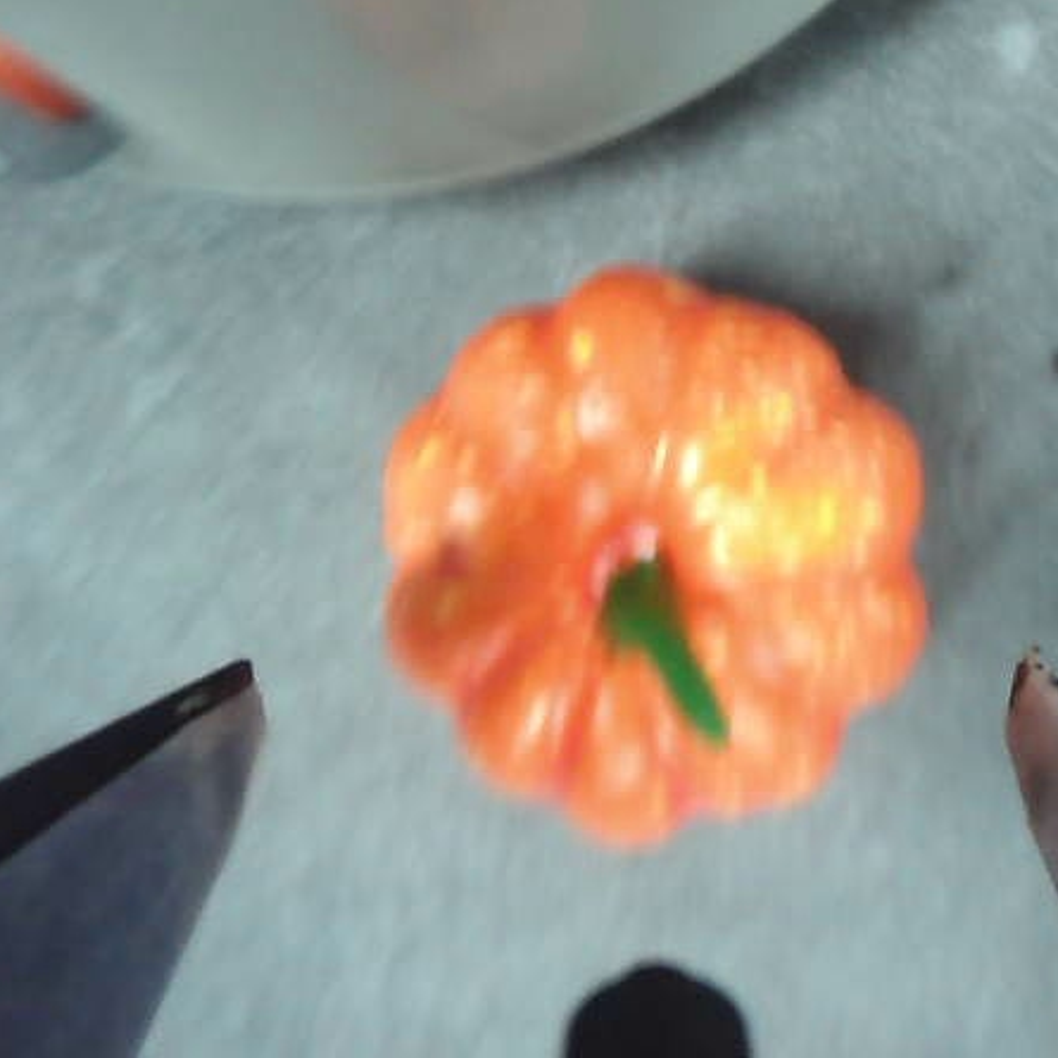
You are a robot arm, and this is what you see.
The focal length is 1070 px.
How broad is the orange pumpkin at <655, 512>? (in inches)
2.9 inches.

